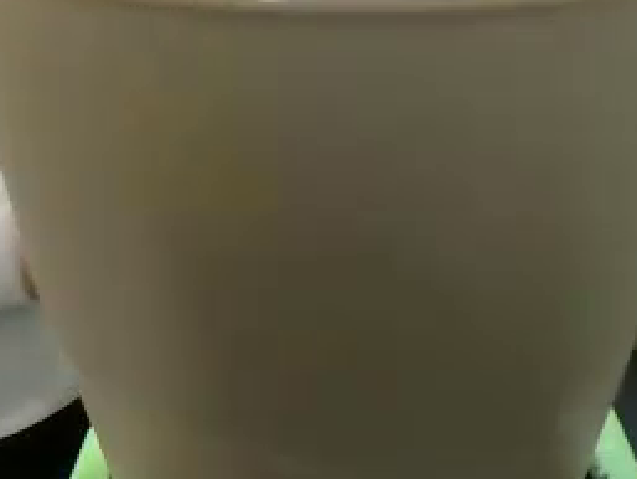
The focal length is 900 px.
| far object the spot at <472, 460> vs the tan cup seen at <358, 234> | spot at <472, 460> |
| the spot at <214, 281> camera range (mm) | 67 |
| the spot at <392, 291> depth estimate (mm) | 66 |
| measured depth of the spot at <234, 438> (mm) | 79 |
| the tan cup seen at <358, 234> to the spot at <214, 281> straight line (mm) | 12 |
